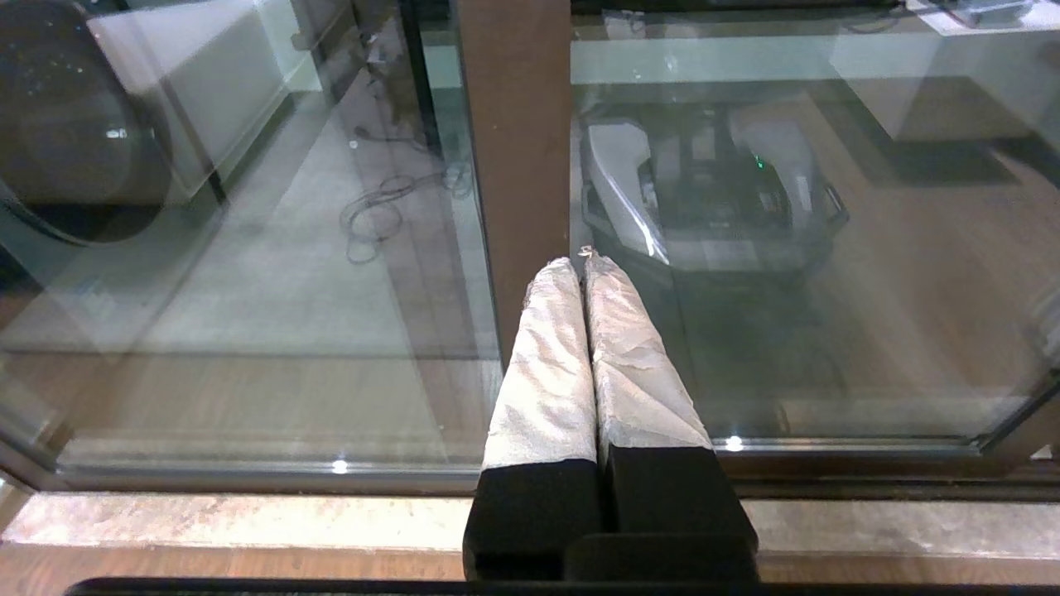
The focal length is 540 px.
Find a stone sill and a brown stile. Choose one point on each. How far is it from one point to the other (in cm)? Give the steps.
Stone sill: at (248, 522), depth ≈ 93.0 cm
Brown stile: at (513, 150), depth ≈ 44.6 cm
Offset in the image plane ≈ 70.5 cm
Depth offset = 93.0 - 44.6 = 48.4 cm
Total distance = sqrt(offset in the image plane^2 + depth offset^2) = sqrt(70.5^2 + 48.4^2) = 85.5 cm
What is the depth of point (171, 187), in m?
0.53
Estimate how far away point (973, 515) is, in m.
0.92
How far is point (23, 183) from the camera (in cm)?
52.7
